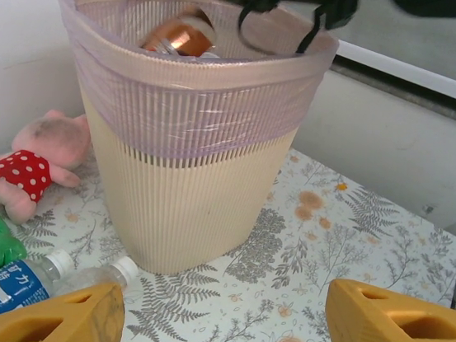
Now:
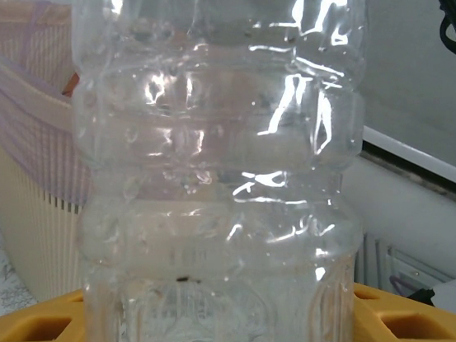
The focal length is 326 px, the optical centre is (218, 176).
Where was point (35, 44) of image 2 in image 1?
[129, 19]
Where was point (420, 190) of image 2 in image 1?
out of view
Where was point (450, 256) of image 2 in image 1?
out of view
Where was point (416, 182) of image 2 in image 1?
out of view
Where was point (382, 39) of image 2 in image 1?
out of view
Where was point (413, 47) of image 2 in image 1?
out of view
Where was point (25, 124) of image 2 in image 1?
[102, 77]
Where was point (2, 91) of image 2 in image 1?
[85, 48]
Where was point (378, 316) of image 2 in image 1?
on the gripper
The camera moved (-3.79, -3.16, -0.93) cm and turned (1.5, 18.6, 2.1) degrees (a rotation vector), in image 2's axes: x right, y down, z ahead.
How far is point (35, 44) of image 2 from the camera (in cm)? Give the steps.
Same point in image 1: (129, 19)
Lens distortion: small
With the camera's turn undone = (129, 19) rotated by (-1.5, -18.6, -2.1) degrees = (-5, 11)
Parallax in x = -5 - 35 = -40 px
Pixels from centre = -5 - 218 = -223 px
Depth = (focal length · move right - pixels from centre · move ahead) / parallax = (326 · (-3.79) - (-223) · (-0.93)) / (-40) = (-1235.54 - 207.39) / (-40) = -1442.93 / (-40) = 36.1 cm
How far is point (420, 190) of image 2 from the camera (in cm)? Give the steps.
Same point in image 1: out of view, so can't triangulate
Depth by eye ≈ 71.3 cm
